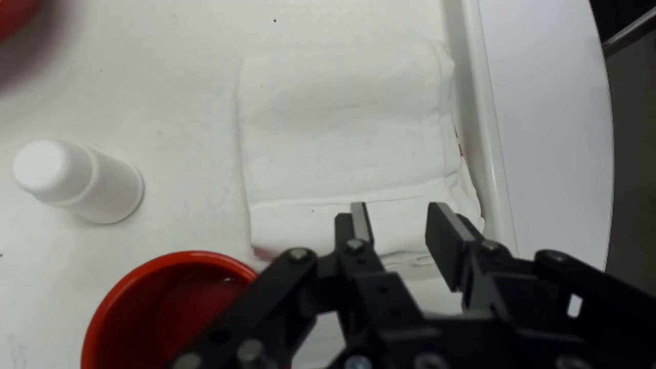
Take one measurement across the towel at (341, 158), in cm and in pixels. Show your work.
Physical size ≈ 15.4 cm
Endpoints: (243, 168), (459, 147)
Size in the image = √((459 - 243)² + (168 - 147)²) = 217 px
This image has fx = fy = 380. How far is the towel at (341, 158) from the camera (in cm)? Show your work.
Depth = focal length × physical size / size in the image = 380 × 15.4 / 217 = 27.0 cm
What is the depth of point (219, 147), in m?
0.269
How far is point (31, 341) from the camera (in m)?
0.238
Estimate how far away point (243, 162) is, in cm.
25.7
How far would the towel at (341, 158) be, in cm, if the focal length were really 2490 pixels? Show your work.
Depth = focal length × physical size / size in the image = 2490 × 15.4 / 217 = 176.7 cm
